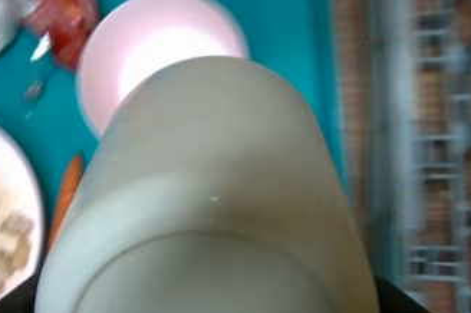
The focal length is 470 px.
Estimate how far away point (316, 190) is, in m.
0.085
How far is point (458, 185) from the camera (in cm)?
30.6
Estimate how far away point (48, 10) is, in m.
0.371
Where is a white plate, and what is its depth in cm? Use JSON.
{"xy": [170, 26], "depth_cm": 34.1}
